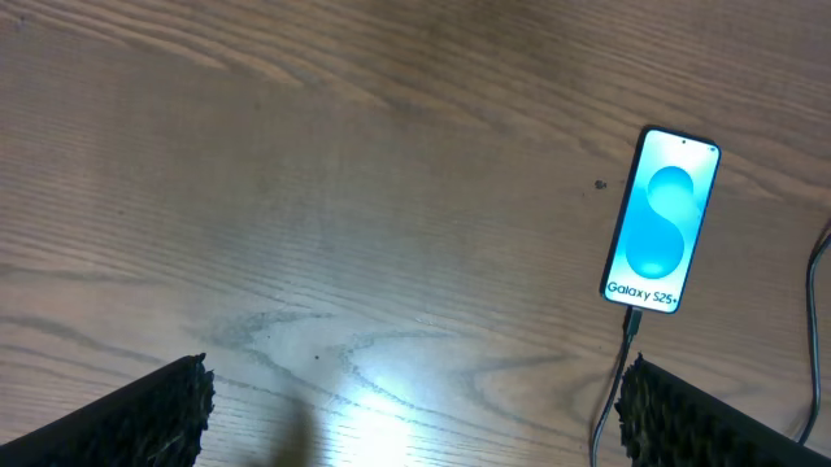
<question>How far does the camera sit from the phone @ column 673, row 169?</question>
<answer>37.3 centimetres</answer>
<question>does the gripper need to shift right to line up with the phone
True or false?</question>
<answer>true</answer>
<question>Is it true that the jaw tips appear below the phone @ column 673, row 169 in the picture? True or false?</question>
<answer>true</answer>
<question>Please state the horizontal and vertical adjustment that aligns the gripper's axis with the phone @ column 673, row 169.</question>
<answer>22.6 centimetres right; 4.0 centimetres down</answer>
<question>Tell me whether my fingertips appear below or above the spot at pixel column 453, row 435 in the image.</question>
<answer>above</answer>
